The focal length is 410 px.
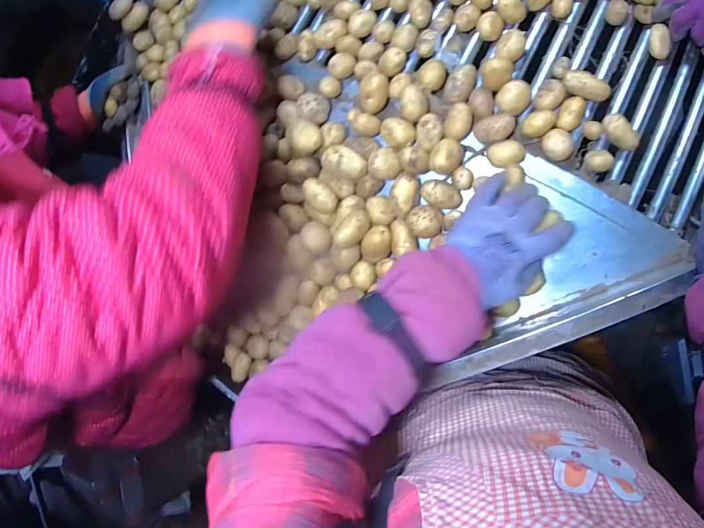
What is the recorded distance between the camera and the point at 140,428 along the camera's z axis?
0.541 meters

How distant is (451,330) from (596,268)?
21.5 cm

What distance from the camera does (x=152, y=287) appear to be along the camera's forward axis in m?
0.251

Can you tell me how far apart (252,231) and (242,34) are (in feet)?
0.843

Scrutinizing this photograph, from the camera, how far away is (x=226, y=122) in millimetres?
313

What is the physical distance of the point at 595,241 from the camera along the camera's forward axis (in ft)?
1.283

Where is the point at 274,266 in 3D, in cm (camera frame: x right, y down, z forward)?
(-10.1, 0.3, 51.8)

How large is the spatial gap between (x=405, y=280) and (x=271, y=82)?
1.144 ft

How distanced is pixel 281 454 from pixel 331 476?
35 mm

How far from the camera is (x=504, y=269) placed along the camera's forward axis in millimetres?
339

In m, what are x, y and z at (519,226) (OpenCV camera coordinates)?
(0.154, -0.037, 0.352)

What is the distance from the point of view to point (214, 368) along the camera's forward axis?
714 mm

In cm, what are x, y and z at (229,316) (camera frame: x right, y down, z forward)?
(-17.9, 7.2, 56.6)

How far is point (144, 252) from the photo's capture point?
0.248m

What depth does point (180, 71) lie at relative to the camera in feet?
1.066

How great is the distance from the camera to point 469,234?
0.358 meters
